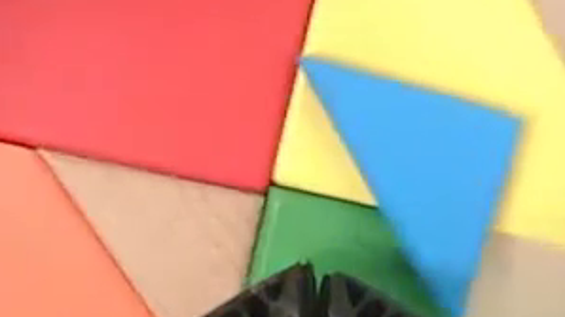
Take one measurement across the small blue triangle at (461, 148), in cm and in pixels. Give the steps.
True span: about 2.6 cm
Edges: (376, 196), (519, 117)
Span in the image = sqrt((519 - 376)^2 + (196 - 117)^2) = 163 px
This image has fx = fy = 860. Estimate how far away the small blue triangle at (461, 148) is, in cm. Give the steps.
Distance = focal length * true span / span in the image = 860 * 2.6 / 163 = 13.7 cm
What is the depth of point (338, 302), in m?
0.117
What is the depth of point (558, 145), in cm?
14.1
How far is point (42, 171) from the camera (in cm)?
13.0
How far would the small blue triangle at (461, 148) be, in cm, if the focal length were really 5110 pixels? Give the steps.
Distance = focal length * true span / span in the image = 5110 * 2.6 / 163 = 81.5 cm
